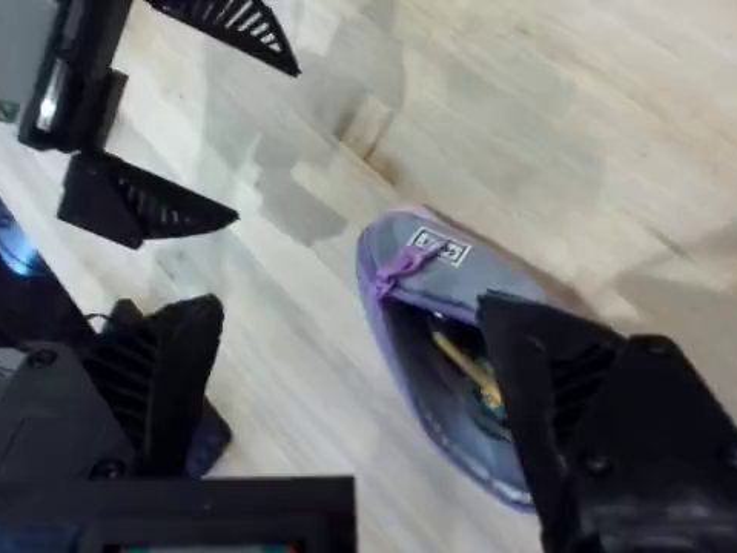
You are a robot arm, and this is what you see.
Using depth, how far is the spot at column 19, row 39 from the spot at column 249, row 68? Report lengths in meters. Round it. Just the number.
0.26
does the bag seen at column 453, row 307 sit closer to the lens than the spot at column 249, row 68 does
Return a boolean.
True
what depth is the spot at column 690, row 288 at
Report lengths in meters. Round it. Just the number.
0.36
Compare the depth of the spot at column 645, row 292 and the spot at column 19, row 39; which is closer to the camera?
spot at column 19, row 39
What distance is the spot at column 423, row 94 from the camera at? Report lengths in meters. Round it. Just the number.
0.44
